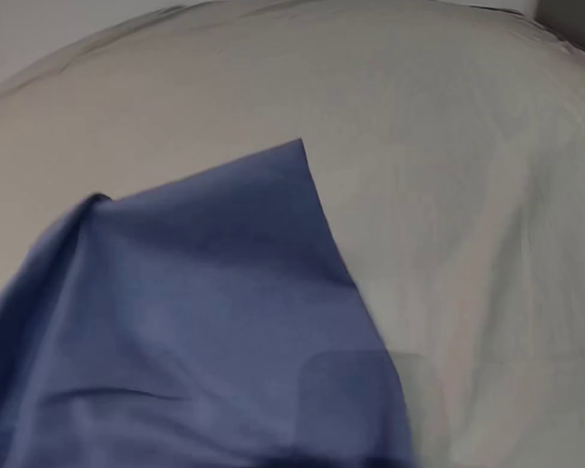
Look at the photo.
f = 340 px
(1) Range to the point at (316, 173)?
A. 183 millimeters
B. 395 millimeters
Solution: A. 183 millimeters
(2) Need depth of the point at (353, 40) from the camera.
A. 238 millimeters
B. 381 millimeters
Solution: B. 381 millimeters
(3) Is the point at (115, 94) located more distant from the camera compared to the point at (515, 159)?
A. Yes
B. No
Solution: A. Yes
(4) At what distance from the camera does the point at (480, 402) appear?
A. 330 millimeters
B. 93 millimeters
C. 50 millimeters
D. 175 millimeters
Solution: B. 93 millimeters
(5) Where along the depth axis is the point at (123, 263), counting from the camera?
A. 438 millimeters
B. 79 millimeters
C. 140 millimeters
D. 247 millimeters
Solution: C. 140 millimeters
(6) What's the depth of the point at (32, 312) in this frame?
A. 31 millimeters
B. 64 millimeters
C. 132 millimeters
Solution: C. 132 millimeters
